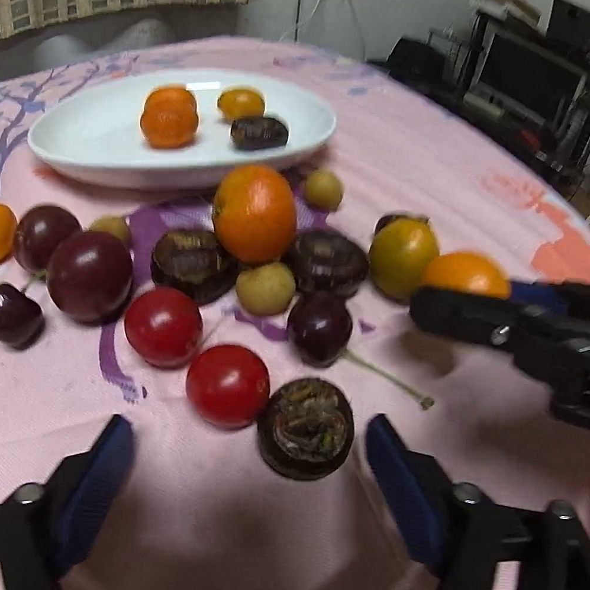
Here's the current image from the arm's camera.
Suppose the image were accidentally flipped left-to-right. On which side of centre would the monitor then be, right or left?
left
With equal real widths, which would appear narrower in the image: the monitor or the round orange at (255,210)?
the monitor
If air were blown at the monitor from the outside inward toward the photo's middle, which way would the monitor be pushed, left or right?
left
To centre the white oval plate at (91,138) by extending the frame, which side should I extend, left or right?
left
